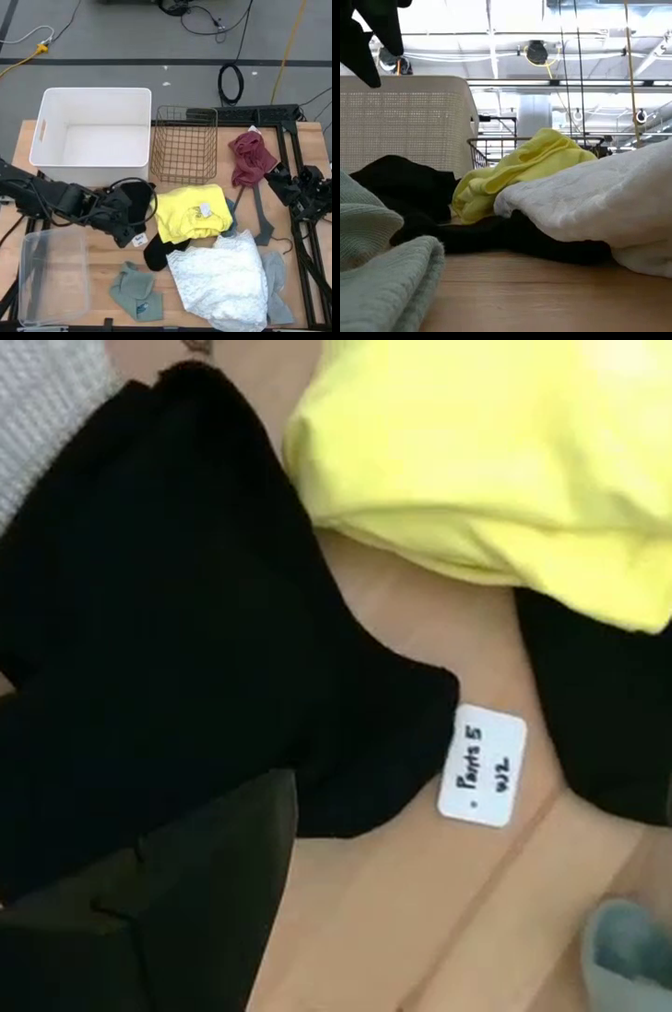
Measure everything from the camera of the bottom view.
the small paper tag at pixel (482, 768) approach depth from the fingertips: 5.9 in.
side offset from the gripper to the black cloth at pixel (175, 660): 3.9 in to the left.
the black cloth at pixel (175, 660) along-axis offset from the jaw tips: 4.4 in.
